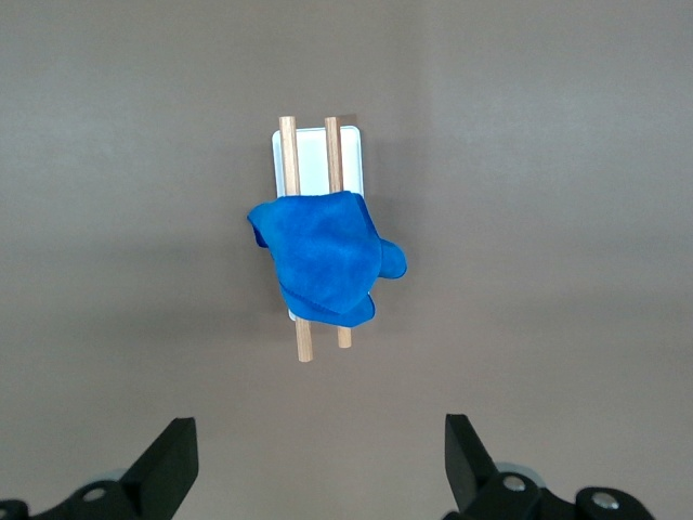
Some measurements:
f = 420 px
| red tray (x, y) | Red tray not found. |
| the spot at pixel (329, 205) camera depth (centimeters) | 40 |
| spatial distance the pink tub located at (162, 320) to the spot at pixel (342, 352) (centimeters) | Not visible. |
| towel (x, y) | (323, 260) |
